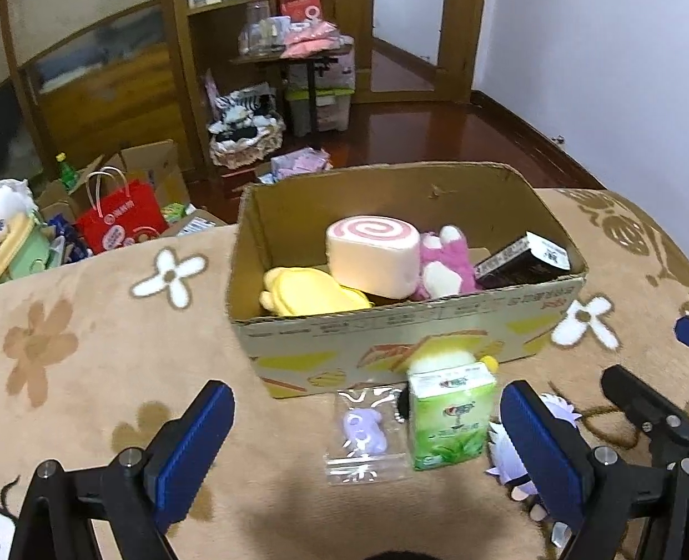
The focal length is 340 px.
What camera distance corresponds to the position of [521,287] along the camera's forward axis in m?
0.186

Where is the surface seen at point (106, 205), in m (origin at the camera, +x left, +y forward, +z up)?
(0.627, 0.724, 0.196)

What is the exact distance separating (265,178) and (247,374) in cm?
92.6

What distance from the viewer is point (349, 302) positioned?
28.2cm

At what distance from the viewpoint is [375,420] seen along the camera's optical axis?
23.6 cm

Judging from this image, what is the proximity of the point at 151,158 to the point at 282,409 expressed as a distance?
105.9 cm

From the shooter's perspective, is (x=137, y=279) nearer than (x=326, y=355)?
No

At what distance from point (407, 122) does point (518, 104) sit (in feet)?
2.078

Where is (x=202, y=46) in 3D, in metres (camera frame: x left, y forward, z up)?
(0.542, 0.978, 0.864)

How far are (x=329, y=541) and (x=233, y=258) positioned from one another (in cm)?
20.5

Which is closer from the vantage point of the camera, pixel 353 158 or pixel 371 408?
pixel 371 408

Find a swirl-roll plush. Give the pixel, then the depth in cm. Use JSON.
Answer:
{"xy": [372, 253], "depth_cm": 27.1}

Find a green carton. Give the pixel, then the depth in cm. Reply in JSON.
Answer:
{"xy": [447, 414], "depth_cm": 18.9}

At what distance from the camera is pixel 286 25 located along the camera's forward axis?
3.029 ft

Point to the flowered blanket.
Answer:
[66, 347]

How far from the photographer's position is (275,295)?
263mm

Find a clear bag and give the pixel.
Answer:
[364,439]

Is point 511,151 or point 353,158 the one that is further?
point 511,151

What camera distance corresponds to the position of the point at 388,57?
1.645 m

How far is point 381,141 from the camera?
147.9 cm

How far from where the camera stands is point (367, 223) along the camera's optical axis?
0.956ft
